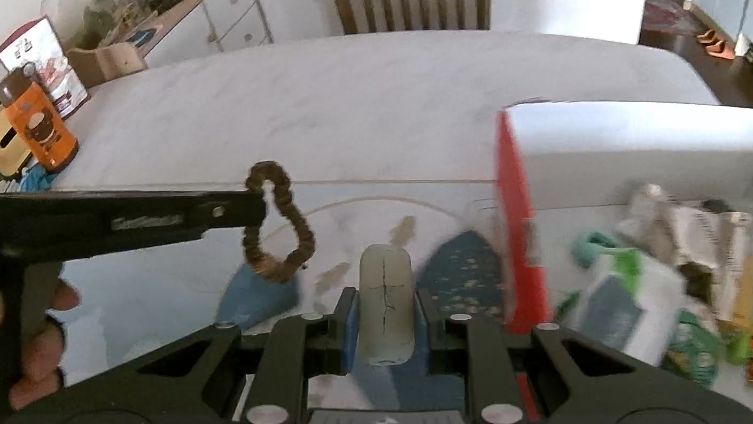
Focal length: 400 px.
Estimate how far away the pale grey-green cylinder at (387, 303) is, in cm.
14.5
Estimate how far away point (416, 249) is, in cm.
32.5
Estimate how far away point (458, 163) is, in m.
0.38
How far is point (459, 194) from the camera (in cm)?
35.4
